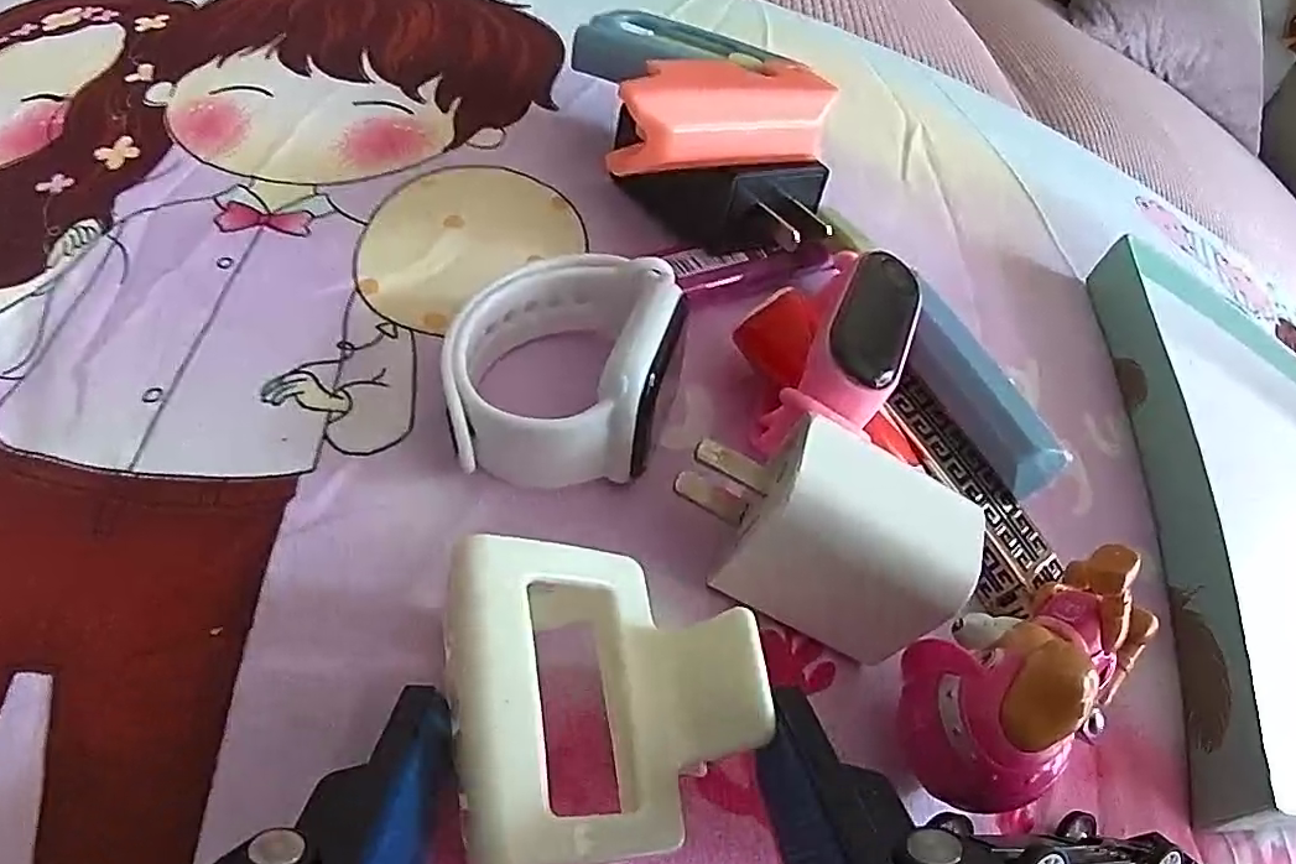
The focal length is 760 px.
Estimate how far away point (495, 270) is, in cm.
18.7
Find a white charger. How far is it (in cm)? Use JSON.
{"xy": [857, 550], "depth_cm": 13.1}
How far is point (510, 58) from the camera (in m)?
0.231
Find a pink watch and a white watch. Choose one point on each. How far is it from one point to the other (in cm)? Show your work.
Pink watch: at (870, 305), depth ≈ 14.9 cm
White watch: at (644, 316), depth ≈ 14.9 cm
Difference in the image plane ≈ 4.8 cm
Depth difference = 14.9 - 14.9 = 0.0 cm
Straight-line distance = √(difference in the image plane² + depth difference²) = √(4.8² + 0.0²) = 4.8 cm
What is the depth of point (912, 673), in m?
0.138
